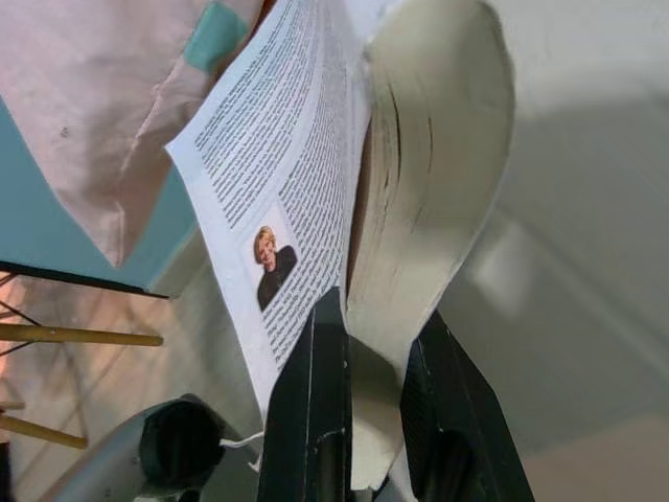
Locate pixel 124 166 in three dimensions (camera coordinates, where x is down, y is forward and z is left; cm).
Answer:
(-5.3, 28.2, 14.0)

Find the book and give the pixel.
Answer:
[345, 210]

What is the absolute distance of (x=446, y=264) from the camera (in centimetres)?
6.9

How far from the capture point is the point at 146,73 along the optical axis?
0.245m

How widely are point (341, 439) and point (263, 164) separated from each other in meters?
0.134

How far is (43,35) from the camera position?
20.9 centimetres

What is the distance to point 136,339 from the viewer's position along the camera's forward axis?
3.117 feet

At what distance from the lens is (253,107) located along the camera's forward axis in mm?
198

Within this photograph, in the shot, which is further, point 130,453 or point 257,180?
point 130,453

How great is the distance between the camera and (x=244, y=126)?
0.196 metres

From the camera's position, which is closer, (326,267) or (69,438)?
(326,267)

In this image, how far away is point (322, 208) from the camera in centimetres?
14.9

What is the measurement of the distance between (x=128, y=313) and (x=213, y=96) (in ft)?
3.138

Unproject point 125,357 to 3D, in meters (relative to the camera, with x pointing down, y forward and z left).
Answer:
(0.260, 0.976, 0.483)

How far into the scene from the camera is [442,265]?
70mm

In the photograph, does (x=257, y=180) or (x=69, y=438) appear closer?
(x=257, y=180)

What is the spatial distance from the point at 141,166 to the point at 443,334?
0.275 meters

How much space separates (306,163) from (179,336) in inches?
32.63
